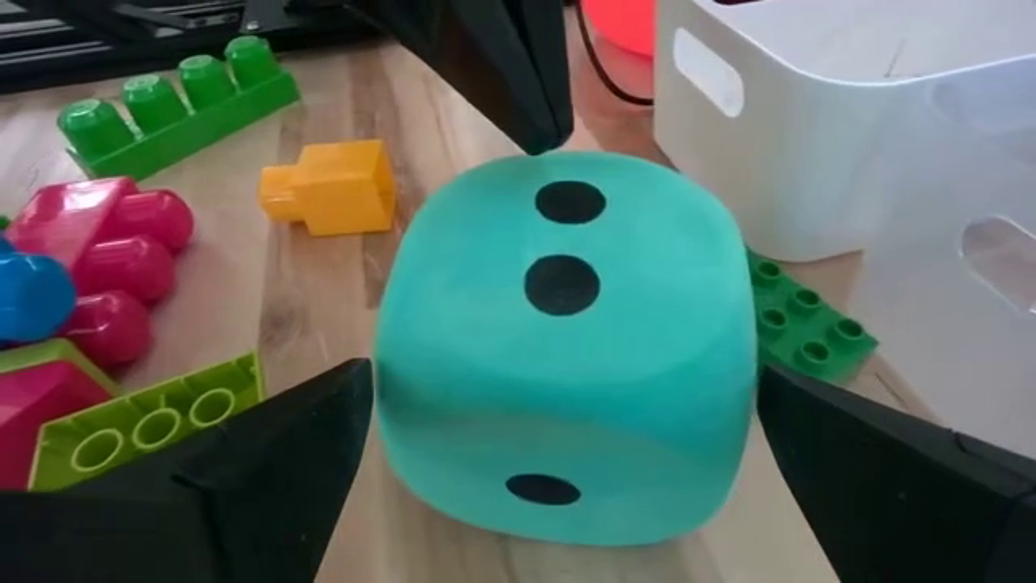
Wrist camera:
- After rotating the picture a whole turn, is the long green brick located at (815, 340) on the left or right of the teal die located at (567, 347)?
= right
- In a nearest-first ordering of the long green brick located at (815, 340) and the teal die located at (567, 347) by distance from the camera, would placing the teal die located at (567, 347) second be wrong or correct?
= wrong
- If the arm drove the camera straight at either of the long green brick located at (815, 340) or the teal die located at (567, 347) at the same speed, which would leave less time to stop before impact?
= the teal die
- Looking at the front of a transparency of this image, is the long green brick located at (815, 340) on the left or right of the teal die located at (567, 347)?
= right
